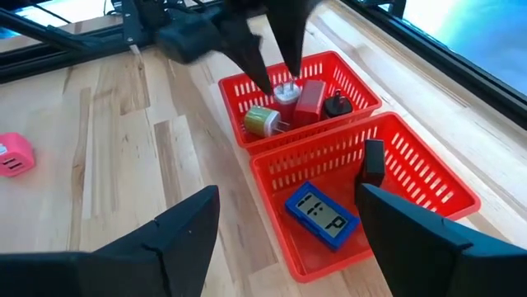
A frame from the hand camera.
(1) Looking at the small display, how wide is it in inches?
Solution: Maybe 1.4 in.
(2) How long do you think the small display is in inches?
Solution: I make the small display about 2.4 in.
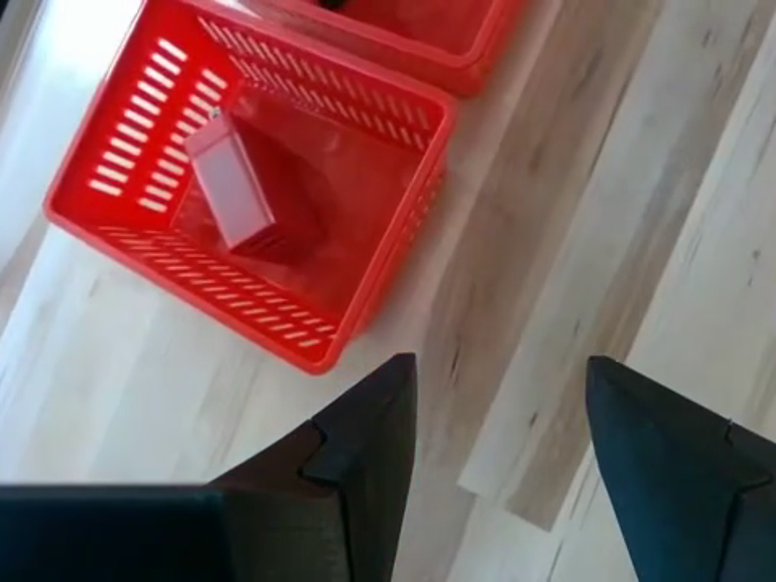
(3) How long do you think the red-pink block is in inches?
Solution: I make the red-pink block about 2.8 in.
